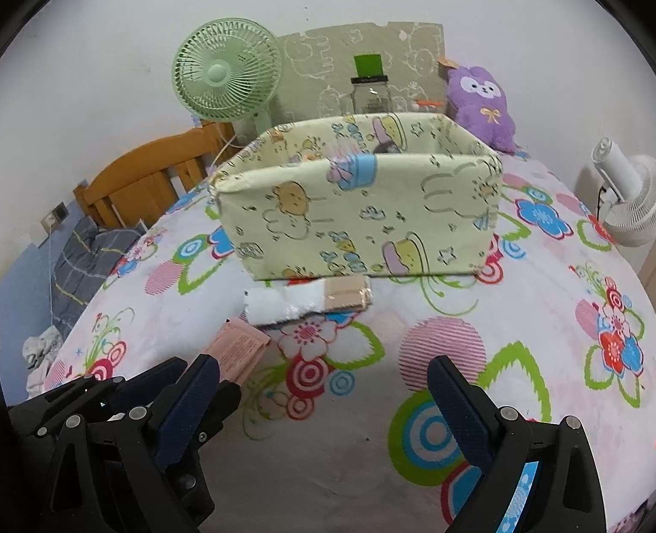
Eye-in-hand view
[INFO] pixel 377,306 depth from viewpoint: 18.3 centimeters
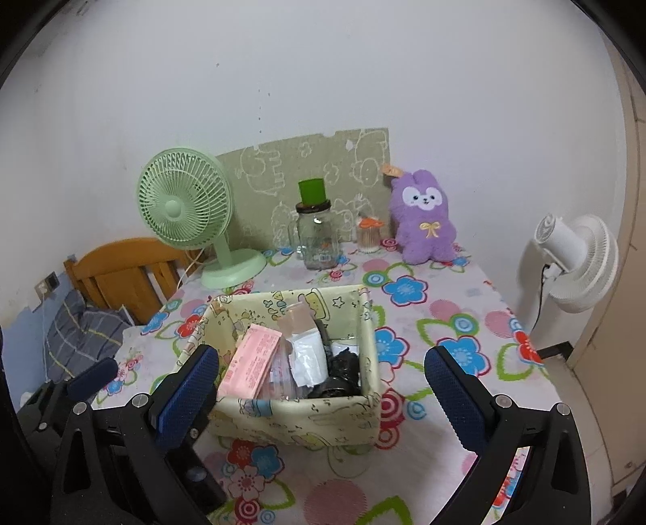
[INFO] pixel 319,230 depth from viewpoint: 48.8 centimeters
